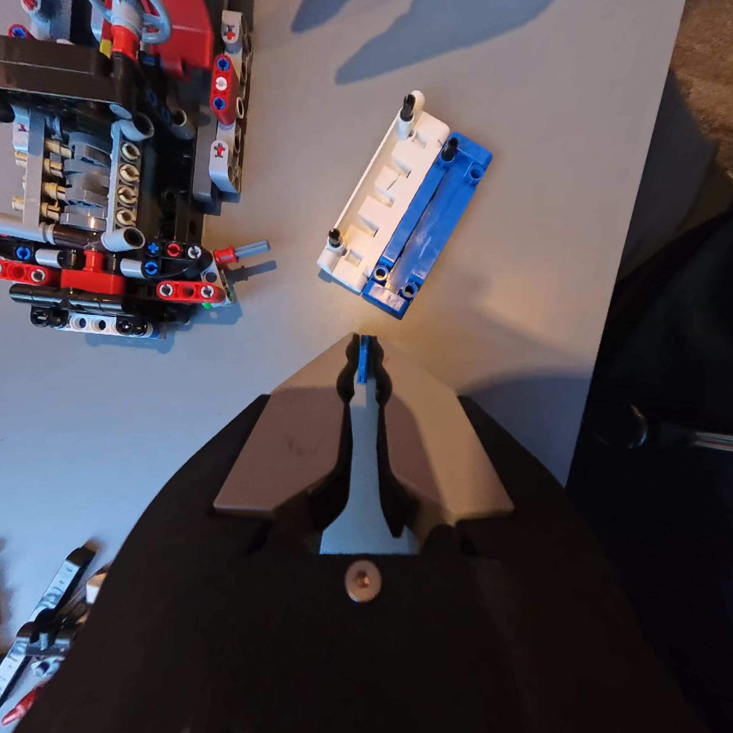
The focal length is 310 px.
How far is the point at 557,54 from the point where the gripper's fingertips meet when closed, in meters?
0.172

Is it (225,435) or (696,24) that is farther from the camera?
(696,24)

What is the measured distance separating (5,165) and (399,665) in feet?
0.789

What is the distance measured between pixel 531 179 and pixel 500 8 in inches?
3.31

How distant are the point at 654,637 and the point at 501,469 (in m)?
0.186

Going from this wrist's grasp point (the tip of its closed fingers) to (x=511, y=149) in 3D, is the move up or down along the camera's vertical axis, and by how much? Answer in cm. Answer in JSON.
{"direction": "up", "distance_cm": 9.5}

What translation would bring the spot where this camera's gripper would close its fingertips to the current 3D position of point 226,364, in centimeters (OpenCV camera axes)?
(-6.9, 1.4, 0.0)

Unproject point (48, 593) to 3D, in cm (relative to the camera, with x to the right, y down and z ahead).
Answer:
(-14.7, 10.5, 14.2)

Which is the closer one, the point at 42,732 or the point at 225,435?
the point at 42,732

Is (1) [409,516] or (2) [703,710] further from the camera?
(2) [703,710]

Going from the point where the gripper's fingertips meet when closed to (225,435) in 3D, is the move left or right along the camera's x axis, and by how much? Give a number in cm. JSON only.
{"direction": "left", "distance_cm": 3.7}

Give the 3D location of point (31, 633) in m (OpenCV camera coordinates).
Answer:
(-0.148, 0.118, 0.136)

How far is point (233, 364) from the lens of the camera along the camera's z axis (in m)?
0.152

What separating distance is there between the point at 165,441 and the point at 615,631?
0.565ft

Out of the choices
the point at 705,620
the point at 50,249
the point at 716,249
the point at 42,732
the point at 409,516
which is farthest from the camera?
the point at 716,249

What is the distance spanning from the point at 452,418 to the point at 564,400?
0.109 metres

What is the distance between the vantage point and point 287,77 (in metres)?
0.149

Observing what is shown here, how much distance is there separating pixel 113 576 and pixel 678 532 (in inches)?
8.65

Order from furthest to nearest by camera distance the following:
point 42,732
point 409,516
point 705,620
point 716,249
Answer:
1. point 716,249
2. point 705,620
3. point 409,516
4. point 42,732

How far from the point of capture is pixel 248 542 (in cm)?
5.9

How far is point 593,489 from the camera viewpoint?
6.62 inches

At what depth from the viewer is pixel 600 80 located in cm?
15.6

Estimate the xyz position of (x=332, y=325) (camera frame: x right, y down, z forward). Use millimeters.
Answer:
(-17, -21, 154)

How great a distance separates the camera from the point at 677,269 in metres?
0.177

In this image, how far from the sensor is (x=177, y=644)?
4.3 centimetres

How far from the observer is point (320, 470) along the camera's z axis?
72 millimetres

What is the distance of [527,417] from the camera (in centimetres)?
16.1
